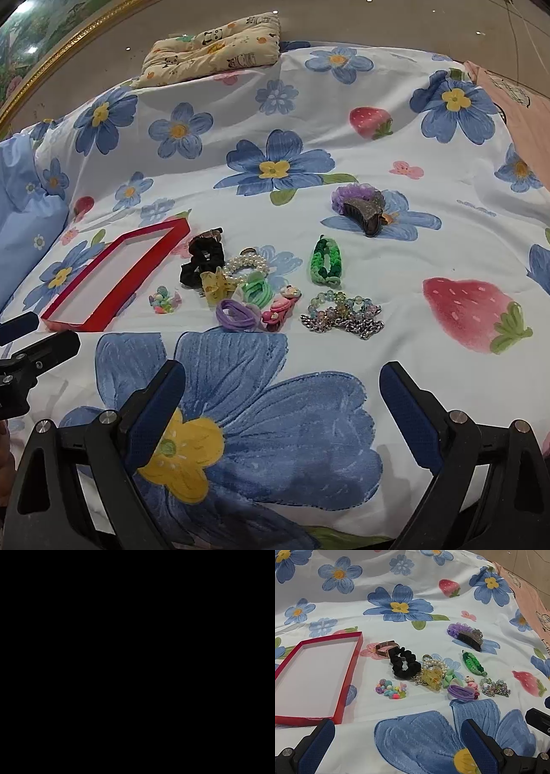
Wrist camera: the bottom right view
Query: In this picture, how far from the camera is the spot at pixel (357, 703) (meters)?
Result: 0.232m
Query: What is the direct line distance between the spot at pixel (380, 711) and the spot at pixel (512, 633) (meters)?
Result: 0.651m
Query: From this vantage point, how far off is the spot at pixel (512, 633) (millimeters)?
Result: 568mm
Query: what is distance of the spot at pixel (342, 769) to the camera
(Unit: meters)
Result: 0.125m
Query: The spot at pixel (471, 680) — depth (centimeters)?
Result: 29.4cm
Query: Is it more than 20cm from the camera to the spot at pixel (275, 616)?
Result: Yes
